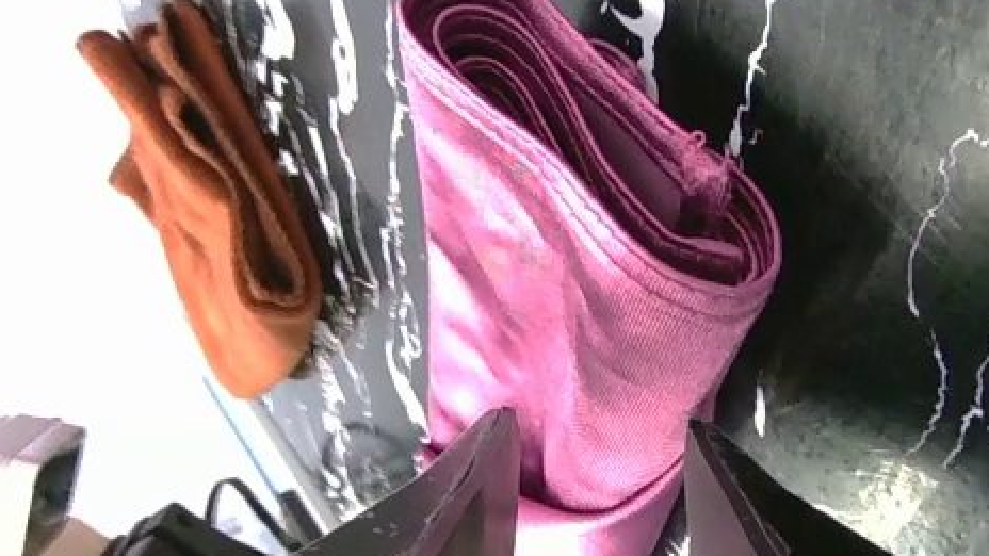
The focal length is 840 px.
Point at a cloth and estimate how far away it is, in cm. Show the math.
Position in the image: (199, 171)
Endpoints: (129, 37), (289, 371)
Size in the image = sqrt((289 - 129)**2 + (371 - 37)**2) = 370 px
Physical size ~ 15.3 cm
Depth = focal length * physical size / size in the image = 840 * 15.3 / 370 = 34.7 cm
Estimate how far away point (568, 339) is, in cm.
15.2
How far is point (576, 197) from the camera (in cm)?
12.7
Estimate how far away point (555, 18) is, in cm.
13.5
